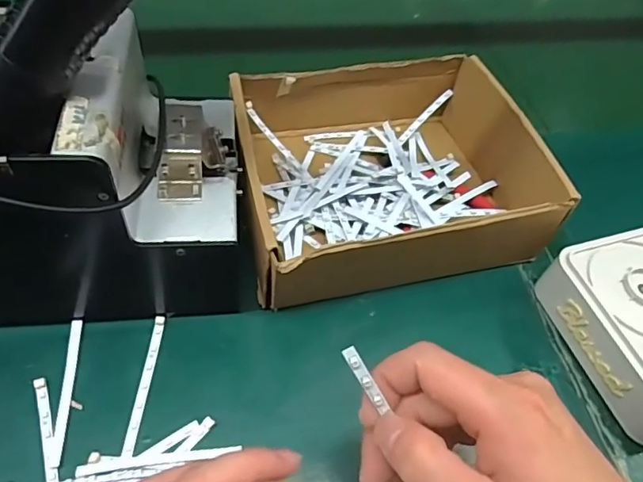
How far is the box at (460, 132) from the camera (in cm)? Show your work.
Edges: (252, 235), (580, 193)
True size ≈ 25.3 cm
Size in pixels = √((580 - 252)² + (235 - 193)²) = 331 px
Focal length ≈ 510 px
Depth = focal length · true size / size in pixels = 510 · 25.3 / 331 = 39.0 cm
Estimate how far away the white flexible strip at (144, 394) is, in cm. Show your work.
Edges: (162, 315), (126, 456)
True size ≈ 8.9 cm
Size in pixels = √((162 - 126)² + (456 - 315)²) = 146 px
Depth = focal length · true size / size in pixels = 510 · 8.9 / 146 = 31.1 cm
